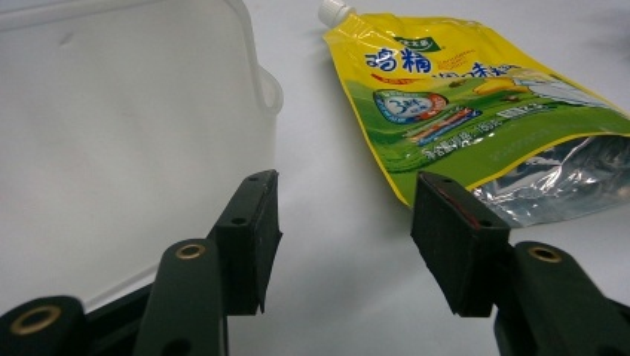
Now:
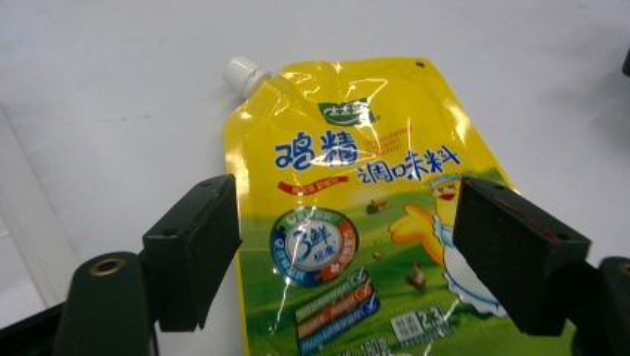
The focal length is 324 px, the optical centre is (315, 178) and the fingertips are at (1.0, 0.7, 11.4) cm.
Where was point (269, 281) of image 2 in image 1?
[379, 118]
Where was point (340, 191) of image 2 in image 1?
[421, 83]
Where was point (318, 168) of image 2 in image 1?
[400, 71]
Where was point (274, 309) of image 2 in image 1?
[387, 133]
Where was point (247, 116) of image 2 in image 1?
[341, 33]
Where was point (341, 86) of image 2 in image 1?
[409, 30]
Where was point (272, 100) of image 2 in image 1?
[359, 26]
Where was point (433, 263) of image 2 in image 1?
[521, 92]
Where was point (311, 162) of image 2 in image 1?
[394, 67]
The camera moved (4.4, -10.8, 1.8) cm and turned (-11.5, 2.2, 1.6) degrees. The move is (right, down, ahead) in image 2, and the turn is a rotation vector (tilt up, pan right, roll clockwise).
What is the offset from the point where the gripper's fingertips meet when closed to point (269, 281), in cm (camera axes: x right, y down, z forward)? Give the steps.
In image 1: (379, 118)
Lens distortion: small
Corrected for the turn = (379, 118) rotated by (11.5, -2.2, -1.6) degrees = (367, 46)
Parallax in y = 46 - 281 = -235 px
Pixels from centre = 46 - 178 = -132 px
Depth = (focal length * move down - pixels from centre * move ahead) / parallax = (324 * (-10.8) - (-132) * 1.8) / (-235) = (-3499.2 - (-237.6)) / (-235) = -3261.6 / (-235) = 13.9 cm
Right of the camera = (x - centre x) * depth / focal length = (269 - 315) * 13.9 / 324 = -2.0 cm
Down from the camera = (y - centre y) * depth / focal length = (281 - 178) * 13.9 / 324 = 4.4 cm
Offset = (right, down, depth) - fingertips = (-2.0, 4.4, 13.9) - (1.0, 0.7, 11.4) = (-3.0, 3.7, 2.5) cm
Between the fingers? no
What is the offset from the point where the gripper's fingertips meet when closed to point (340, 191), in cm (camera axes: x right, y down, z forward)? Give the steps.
In image 1: (421, 83)
Lens distortion: small
Corrected for the turn = (421, 83) rotated by (11.5, -2.2, -1.6) degrees = (412, 5)
Parallax in y = 5 - 191 = -186 px
Pixels from centre = 5 - 178 = -173 px
Depth = (focal length * move down - pixels from centre * move ahead) / parallax = (324 * (-10.8) - (-173) * 1.8) / (-186) = (-3499.2 - (-311.4)) / (-186) = -3187.8 / (-186) = 17.1 cm
Right of the camera = (x - centre x) * depth / focal length = (340 - 315) * 17.1 / 324 = 1.3 cm
Down from the camera = (y - centre y) * depth / focal length = (191 - 178) * 17.1 / 324 = 0.7 cm
Offset = (right, down, depth) - fingertips = (1.3, 0.7, 17.1) - (1.0, 0.7, 11.4) = (0.3, 0.0, 5.7) cm
Between the fingers? no
